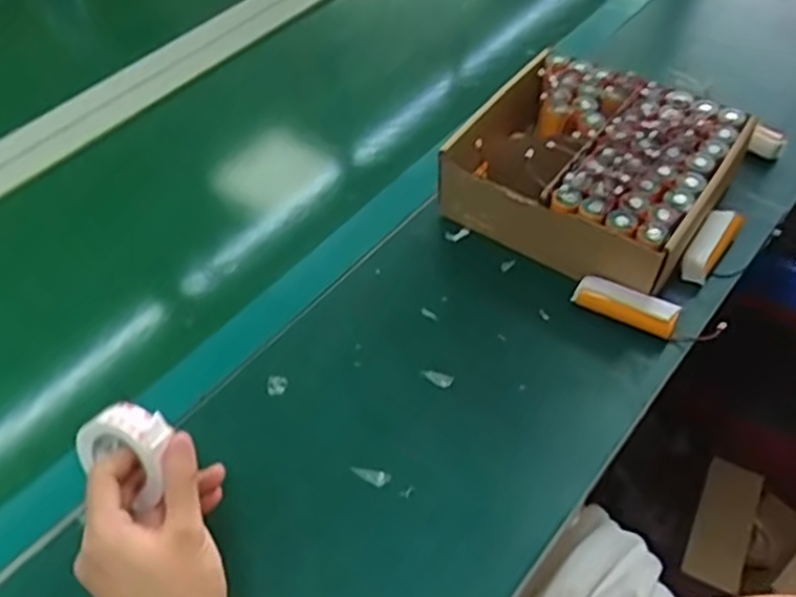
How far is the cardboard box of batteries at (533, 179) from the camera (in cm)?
61.5
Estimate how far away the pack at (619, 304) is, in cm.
55.0
